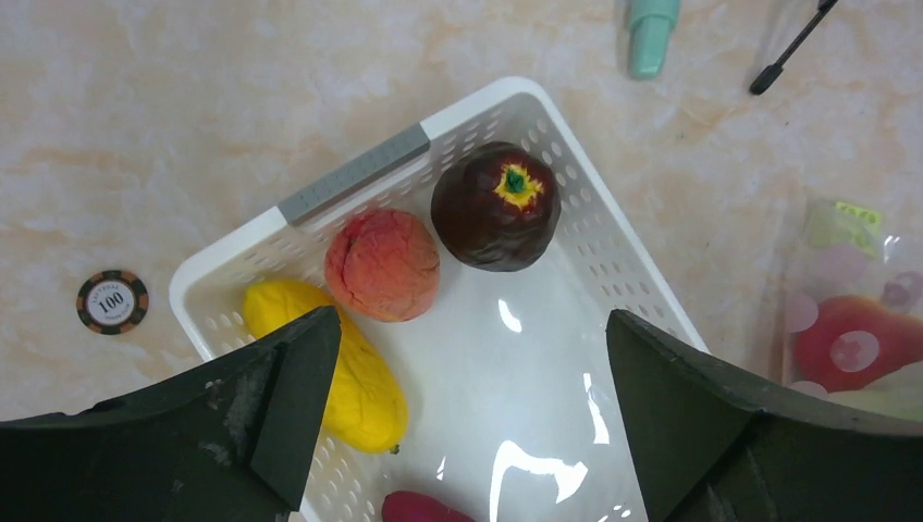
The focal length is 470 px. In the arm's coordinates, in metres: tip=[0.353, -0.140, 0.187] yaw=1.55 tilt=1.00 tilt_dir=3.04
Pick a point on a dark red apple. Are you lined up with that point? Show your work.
Dark red apple: pixel (494, 208)
Going straight down, the gripper lands at: (435, 321)
Offset right in the image ≈ 0.023 m
Offset up in the image ≈ 0.055 m
Image right, in the arm's axes = (cos(yaw), sin(yaw)) = (cos(1.55), sin(1.55)) = (0.021, 1.000)
Image up, in the arm's axes = (-sin(yaw), cos(yaw)) = (-1.000, 0.021)
Move = offset right × image right + offset up × image up = 0.023 × (0.021, 1.000) + 0.055 × (-1.000, 0.021) = (-0.055, 0.024) m
Target = tip + move = (0.353, -0.140) + (-0.055, 0.024) = (0.298, -0.116) m
Length of the move = √((-0.055)² + 0.024²) = 0.060 m
Lined up (within 0.02 m)? 0.060 ≥ 0.02, so no
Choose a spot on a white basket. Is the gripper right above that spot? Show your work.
White basket: pixel (480, 103)
Going straight down, the gripper lands at: (435, 321)
Offset right in the image ≈ 0.015 m
Offset up in the image ≈ 0.109 m
Image right, in the arm's axes = (cos(yaw), sin(yaw)) = (cos(1.55), sin(1.55)) = (0.021, 1.000)
Image up, in the arm's axes = (-sin(yaw), cos(yaw)) = (-1.000, 0.021)
Move = offset right × image right + offset up × image up = 0.015 × (0.021, 1.000) + 0.109 × (-1.000, 0.021) = (-0.109, 0.017) m
Target = tip + move = (0.353, -0.140) + (-0.109, 0.017) = (0.244, -0.123) m
Length of the move = √((-0.109)² + 0.017²) = 0.110 m
Lined up (within 0.02 m)? 0.110 ≥ 0.02, so no
